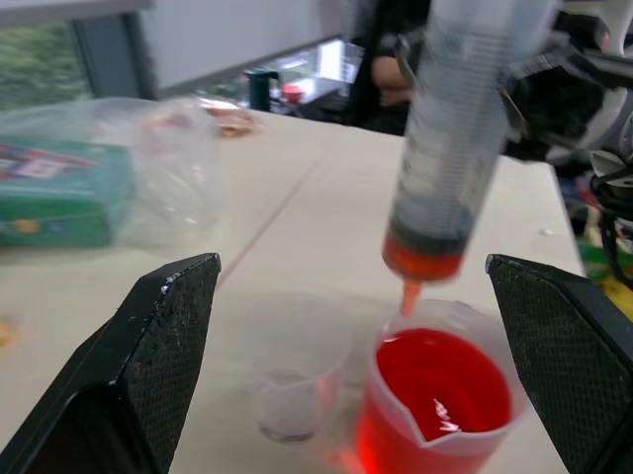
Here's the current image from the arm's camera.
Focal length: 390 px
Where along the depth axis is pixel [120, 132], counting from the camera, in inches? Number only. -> 19.1
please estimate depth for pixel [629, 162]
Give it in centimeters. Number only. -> 23.8
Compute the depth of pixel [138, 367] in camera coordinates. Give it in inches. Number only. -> 2.4
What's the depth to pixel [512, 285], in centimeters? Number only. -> 8.8
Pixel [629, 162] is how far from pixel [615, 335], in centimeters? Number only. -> 23.9
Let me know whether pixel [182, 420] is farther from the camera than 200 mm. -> no
